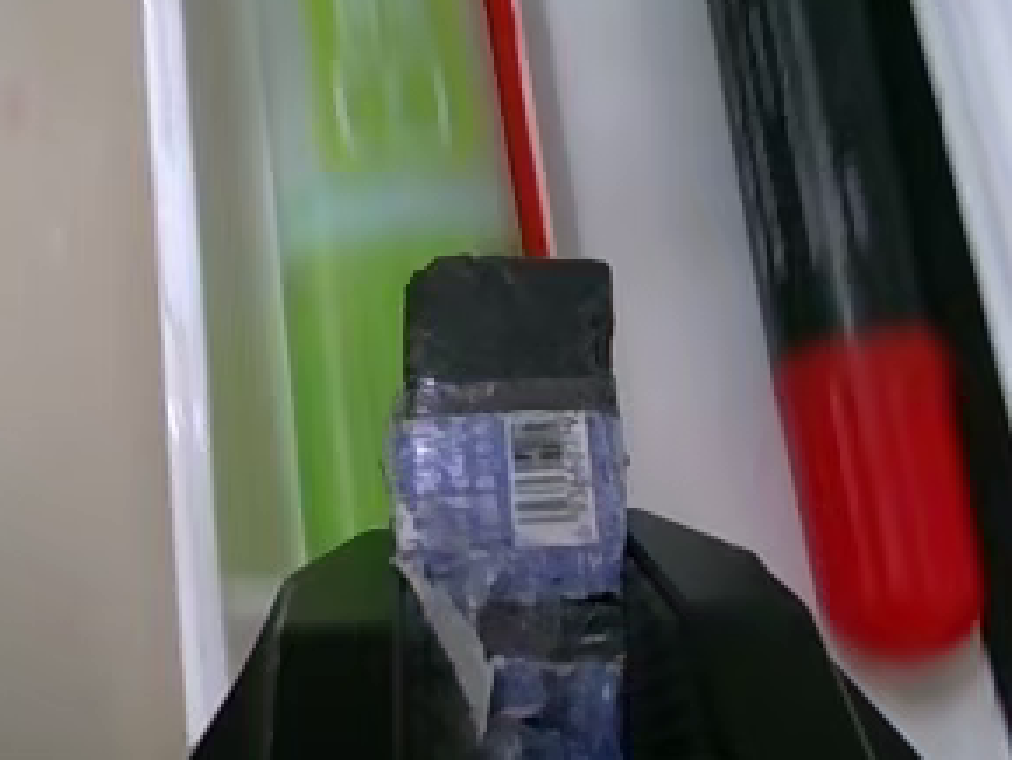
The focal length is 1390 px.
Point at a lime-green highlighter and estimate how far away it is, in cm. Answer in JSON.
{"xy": [383, 138], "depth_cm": 15.4}
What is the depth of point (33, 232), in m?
0.157
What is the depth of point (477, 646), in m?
0.086
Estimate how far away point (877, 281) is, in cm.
14.9
